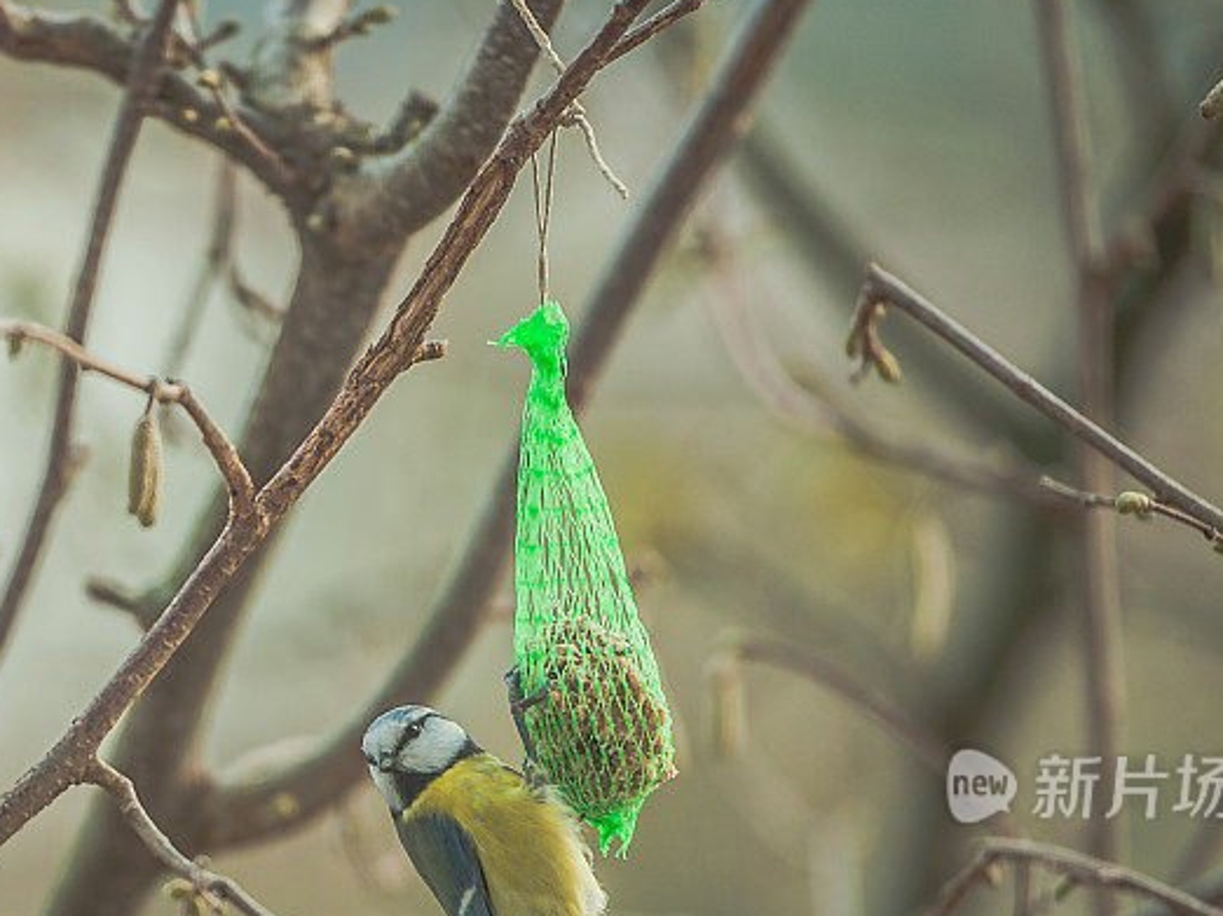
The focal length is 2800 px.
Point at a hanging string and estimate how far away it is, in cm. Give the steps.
Position in the image: (542, 212)
Edges: (540, 305), (551, 130)
Size in the image = √((551 - 540)² + (305 - 130)²) = 175 px
Physical size ≈ 4.3 cm
Distance = focal length · physical size / size in the image = 2800 · 4.3 / 175 = 68.8 cm
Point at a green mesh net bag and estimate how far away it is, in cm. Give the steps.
Position in the image: (577, 612)
Edges: (530, 317), (619, 851)
Size in the image = √((619 - 530)² + (851 - 317)²) = 541 px
Physical size ≈ 13.5 cm
Distance = focal length · physical size / size in the image = 2800 · 13.5 / 541 = 69.9 cm
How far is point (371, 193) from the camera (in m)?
0.791
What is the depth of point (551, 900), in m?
0.738
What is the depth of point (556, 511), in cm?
72.1
